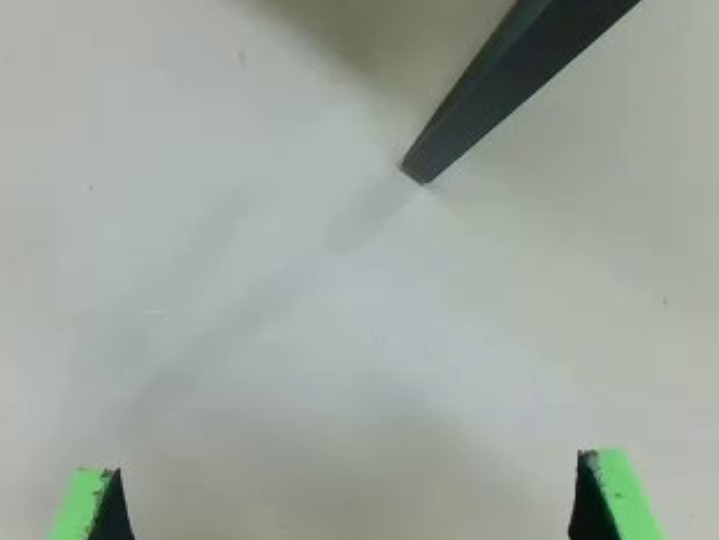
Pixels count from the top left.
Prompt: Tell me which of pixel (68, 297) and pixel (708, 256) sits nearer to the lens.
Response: Pixel (68, 297).

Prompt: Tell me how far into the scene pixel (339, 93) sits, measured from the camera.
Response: 26.6 cm.

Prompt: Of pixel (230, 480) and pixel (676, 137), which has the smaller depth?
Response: Pixel (230, 480).

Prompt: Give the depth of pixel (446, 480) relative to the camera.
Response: 25.9 cm.

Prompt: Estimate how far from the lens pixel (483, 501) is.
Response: 26.0 cm.

